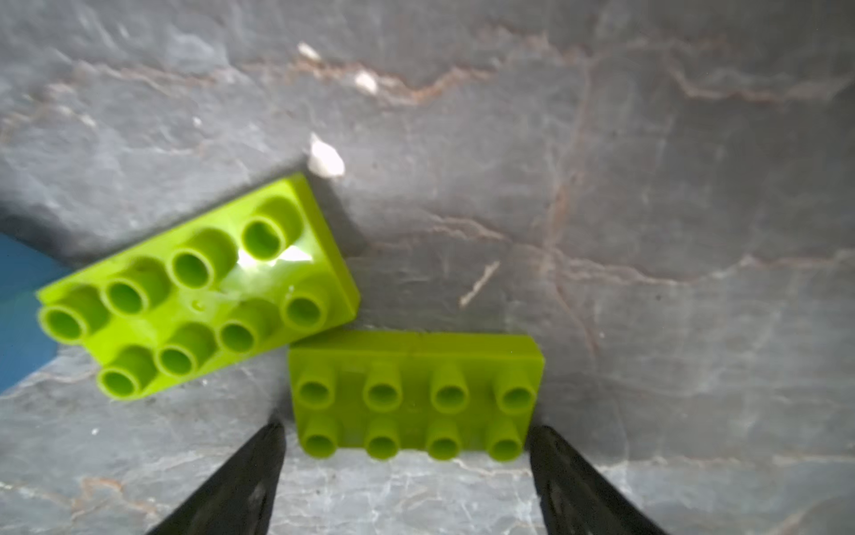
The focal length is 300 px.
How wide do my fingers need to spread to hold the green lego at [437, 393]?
approx. 3.1 cm
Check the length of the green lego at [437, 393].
approx. 6.1 cm
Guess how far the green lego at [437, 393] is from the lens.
approx. 7.5 cm
